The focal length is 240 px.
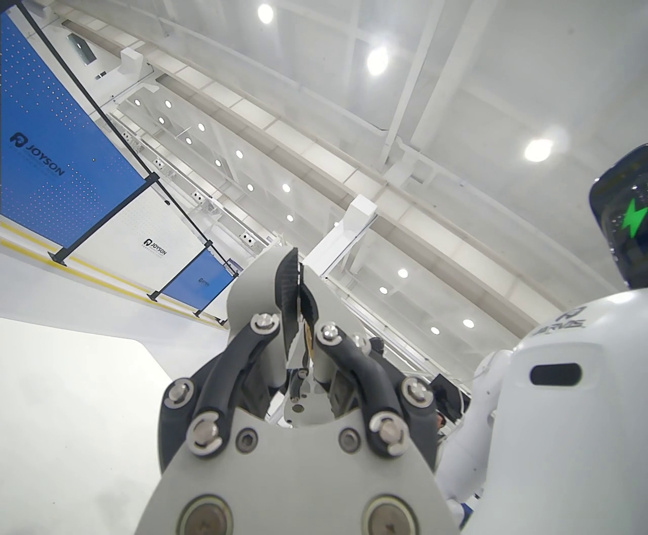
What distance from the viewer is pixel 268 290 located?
0.10 m

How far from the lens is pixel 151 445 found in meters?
0.41

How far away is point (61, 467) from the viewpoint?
9.96 inches

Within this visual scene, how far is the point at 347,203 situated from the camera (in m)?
5.52

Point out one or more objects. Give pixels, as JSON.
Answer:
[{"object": "torso shell", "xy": [557, 430]}]
